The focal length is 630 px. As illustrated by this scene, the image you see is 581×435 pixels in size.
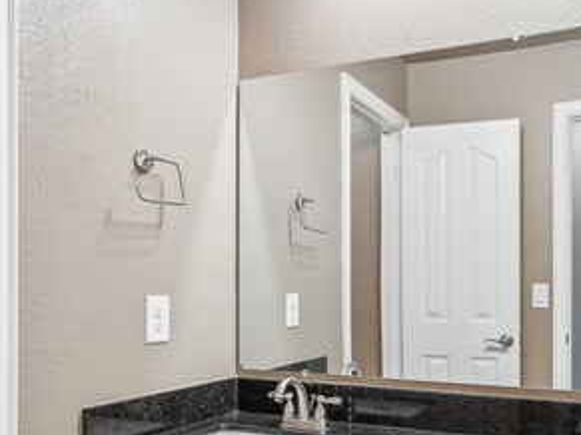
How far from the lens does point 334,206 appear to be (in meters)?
1.86

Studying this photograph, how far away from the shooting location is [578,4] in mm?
1530

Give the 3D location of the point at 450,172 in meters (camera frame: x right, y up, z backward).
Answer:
(0.43, 0.12, -1.66)

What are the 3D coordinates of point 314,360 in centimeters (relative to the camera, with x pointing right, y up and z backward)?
(7, -42, -184)

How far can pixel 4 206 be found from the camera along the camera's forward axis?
4.58 feet

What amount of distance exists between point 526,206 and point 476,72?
1.25ft

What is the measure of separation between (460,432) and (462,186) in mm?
646

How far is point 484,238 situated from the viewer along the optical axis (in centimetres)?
160

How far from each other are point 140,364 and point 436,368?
763 mm

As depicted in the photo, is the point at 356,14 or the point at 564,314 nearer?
the point at 564,314

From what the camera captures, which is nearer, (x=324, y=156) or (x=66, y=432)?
(x=66, y=432)

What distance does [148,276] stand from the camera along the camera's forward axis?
1700 mm

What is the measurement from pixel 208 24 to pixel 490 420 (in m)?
1.37

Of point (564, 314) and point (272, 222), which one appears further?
point (272, 222)

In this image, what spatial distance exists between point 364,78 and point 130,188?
698 millimetres

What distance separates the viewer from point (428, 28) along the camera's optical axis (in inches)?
69.0

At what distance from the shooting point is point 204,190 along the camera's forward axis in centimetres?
190

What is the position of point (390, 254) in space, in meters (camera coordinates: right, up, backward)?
(0.28, -0.10, -1.75)

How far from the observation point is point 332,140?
188cm

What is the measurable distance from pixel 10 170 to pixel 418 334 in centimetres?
102

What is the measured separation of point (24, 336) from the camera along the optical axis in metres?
1.41
